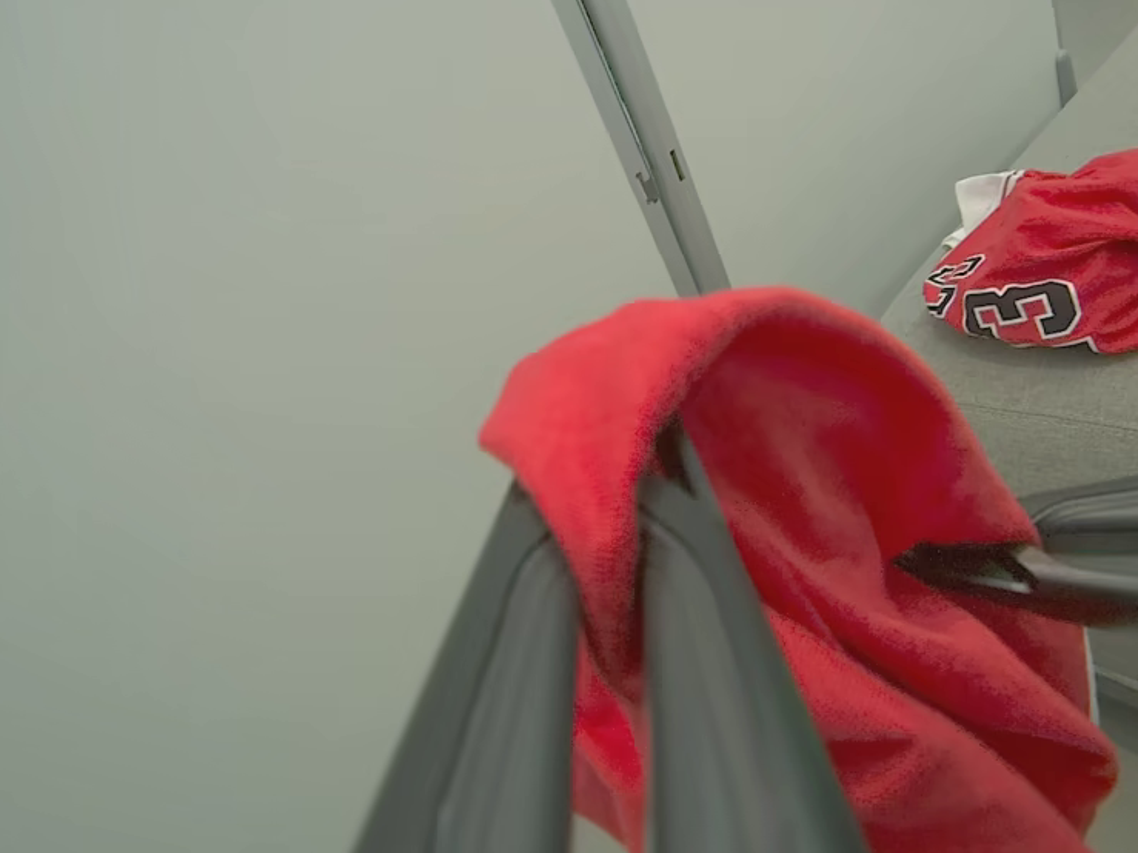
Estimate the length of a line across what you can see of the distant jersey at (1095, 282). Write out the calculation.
True span ≈ 13.2 cm
Opposite edges: (1078, 168), (1106, 354)
Span in pixels = sqrt((1106 - 1078)^2 + (354 - 168)^2) = 188 px
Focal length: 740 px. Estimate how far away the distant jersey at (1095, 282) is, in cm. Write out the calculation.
Distance from the camera = focal length * true span / span in pixels = 740 * 13.2 / 188 = 52.0 cm
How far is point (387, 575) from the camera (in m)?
0.69
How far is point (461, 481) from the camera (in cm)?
72.2
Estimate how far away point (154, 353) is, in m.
0.55
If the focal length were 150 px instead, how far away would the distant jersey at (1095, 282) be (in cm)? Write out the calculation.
Distance from the camera = focal length * true span / span in pixels = 150 * 13.2 / 188 = 10.5 cm
